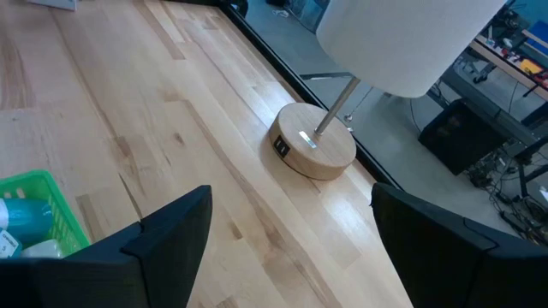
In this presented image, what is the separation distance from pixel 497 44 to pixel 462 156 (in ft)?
3.669

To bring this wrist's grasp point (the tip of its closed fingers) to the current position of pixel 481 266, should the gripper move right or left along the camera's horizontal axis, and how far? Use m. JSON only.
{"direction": "right", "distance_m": 0.034}

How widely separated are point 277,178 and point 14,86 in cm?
33.0

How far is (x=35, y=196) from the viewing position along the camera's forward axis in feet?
0.707

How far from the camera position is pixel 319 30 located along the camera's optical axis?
1.056 ft

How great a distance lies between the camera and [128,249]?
6.0 cm

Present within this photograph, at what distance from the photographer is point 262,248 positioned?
31.1 centimetres

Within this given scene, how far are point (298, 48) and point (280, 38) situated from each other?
0.695 feet

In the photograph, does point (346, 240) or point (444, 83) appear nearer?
point (346, 240)

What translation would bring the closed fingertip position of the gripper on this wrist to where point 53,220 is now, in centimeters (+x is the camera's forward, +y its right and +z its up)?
(10.7, -18.2, -3.5)

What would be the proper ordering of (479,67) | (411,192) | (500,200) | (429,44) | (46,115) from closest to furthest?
(429,44)
(46,115)
(411,192)
(500,200)
(479,67)

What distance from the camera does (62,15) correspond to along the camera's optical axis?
0.428 meters

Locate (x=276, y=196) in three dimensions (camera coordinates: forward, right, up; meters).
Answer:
(0.368, 0.005, -0.058)

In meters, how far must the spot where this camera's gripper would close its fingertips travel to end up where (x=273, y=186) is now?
0.270

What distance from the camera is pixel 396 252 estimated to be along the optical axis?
3.62 inches

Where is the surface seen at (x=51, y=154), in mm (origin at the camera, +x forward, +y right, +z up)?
(283, -226, -3)

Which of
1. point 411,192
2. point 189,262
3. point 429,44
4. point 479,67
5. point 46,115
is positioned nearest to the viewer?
point 189,262

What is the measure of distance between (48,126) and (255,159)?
0.243 m

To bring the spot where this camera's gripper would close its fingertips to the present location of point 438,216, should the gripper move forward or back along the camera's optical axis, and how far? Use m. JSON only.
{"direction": "back", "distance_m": 0.034}

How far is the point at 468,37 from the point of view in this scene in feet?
0.880

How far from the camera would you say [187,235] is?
82mm

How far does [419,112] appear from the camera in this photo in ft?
9.824

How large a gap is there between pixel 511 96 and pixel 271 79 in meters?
3.793

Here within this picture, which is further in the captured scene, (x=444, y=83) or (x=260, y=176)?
(x=444, y=83)

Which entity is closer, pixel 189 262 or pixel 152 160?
pixel 189 262

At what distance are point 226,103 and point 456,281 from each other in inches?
16.50

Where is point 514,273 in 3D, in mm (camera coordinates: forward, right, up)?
(52, 46, -23)
